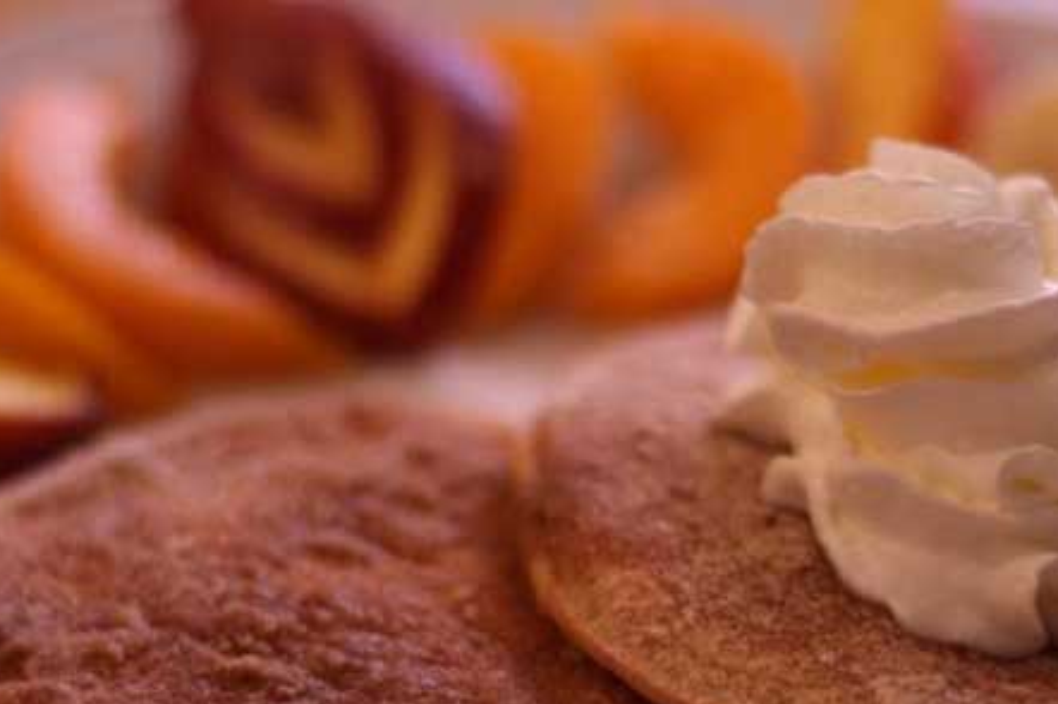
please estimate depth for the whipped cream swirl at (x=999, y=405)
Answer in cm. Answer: Close to 31.8 centimeters.
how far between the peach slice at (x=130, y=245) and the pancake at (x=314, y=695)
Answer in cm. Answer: Around 12.9 centimeters, point to point.
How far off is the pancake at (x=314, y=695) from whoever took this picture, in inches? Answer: Depth: 12.4 inches.
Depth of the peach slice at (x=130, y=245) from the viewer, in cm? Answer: I'd estimate 42.6 centimeters.
